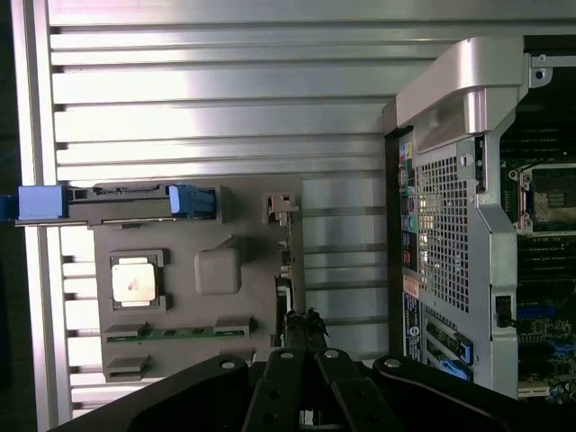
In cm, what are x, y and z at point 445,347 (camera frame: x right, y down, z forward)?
(13.4, 10.8, 29.8)

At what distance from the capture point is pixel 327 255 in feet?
1.253

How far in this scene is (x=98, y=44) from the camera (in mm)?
372

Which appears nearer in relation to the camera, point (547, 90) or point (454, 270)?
point (454, 270)

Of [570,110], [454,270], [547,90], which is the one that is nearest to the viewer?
[454,270]

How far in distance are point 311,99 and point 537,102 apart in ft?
0.708

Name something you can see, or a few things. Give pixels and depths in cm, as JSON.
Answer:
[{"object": "card", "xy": [287, 292], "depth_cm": 30.3}]

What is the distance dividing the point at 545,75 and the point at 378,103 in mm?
174

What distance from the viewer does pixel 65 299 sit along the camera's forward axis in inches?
14.78

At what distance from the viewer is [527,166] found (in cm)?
36.0

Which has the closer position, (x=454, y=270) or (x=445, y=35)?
(x=454, y=270)

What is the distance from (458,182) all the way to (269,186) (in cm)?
18.7

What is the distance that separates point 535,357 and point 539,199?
0.168m

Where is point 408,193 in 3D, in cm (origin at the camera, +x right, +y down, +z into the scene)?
(11.8, -2.5, 34.4)

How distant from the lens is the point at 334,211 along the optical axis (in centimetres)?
38.1

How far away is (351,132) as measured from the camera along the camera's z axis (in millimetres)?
377

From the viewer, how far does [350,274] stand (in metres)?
0.383

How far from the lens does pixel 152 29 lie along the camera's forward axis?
0.371 metres
